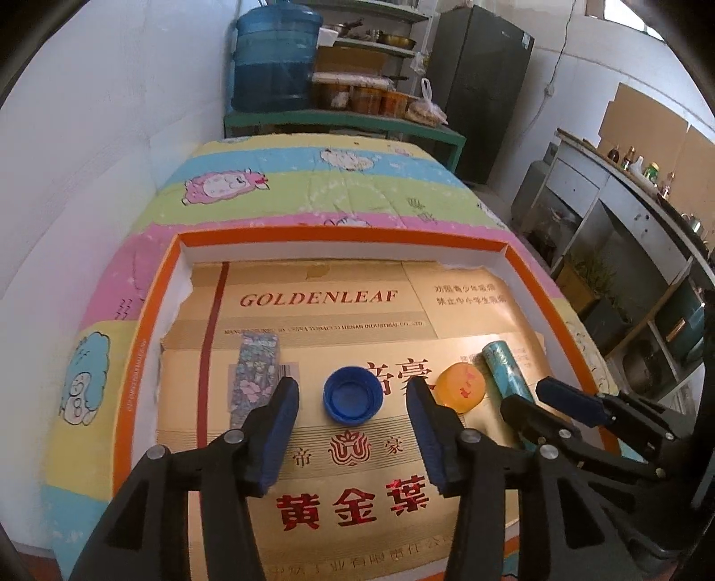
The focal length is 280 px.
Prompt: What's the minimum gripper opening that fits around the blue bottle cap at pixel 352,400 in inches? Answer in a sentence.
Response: The breadth of the blue bottle cap at pixel 352,400 is about 1.2 in.

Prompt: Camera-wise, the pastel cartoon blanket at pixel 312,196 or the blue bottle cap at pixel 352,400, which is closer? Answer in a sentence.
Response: Of the pastel cartoon blanket at pixel 312,196 and the blue bottle cap at pixel 352,400, the one in front from the camera's view is the blue bottle cap.

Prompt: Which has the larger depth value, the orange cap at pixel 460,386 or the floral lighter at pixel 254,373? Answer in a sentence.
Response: Comparing how far the orange cap at pixel 460,386 and the floral lighter at pixel 254,373 are from the camera, the farther is the orange cap.

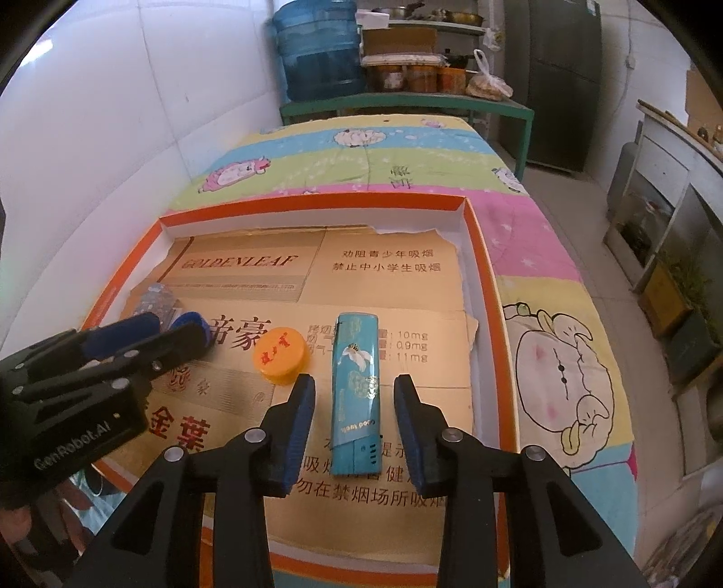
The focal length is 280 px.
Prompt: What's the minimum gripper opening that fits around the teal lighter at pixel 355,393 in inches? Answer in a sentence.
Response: The breadth of the teal lighter at pixel 355,393 is about 0.9 in.

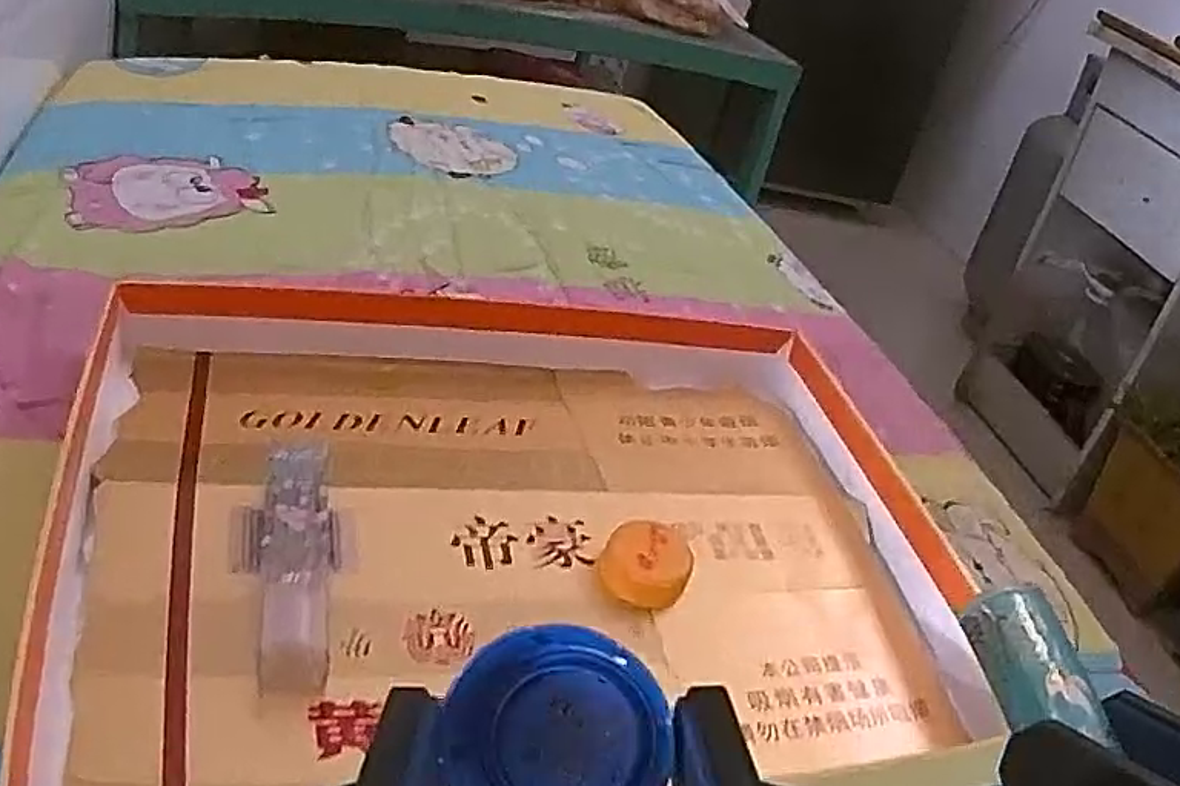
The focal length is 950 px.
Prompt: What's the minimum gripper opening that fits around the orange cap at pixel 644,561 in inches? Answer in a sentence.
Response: The breadth of the orange cap at pixel 644,561 is about 1.2 in.

